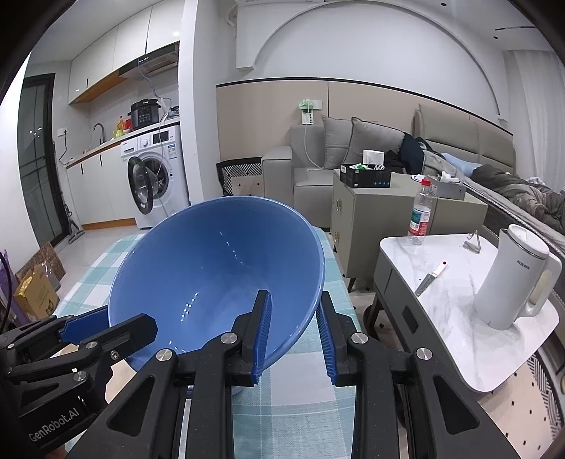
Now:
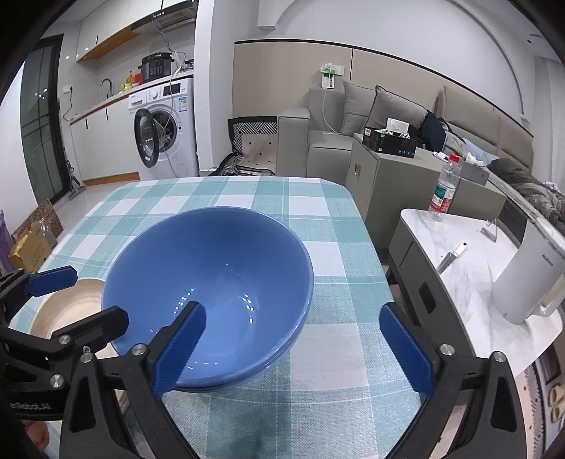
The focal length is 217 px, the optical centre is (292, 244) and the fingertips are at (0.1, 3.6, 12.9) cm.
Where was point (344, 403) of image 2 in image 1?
[315, 414]
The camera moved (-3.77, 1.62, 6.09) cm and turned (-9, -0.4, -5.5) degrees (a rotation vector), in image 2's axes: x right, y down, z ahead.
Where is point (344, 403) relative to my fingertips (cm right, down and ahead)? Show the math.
In image 1: (315, 414)
Lens distortion: too large to triangulate
Depth by eye ≈ 15.7 cm
Right of the camera ≈ 4.8 cm
Down from the camera ≈ 14.7 cm
From the fingertips = (right, down, depth) − fingertips = (4.8, 14.7, 15.7) − (0.1, 3.6, 12.9) = (4.7, 11.1, 2.8) cm
Between the fingers? no
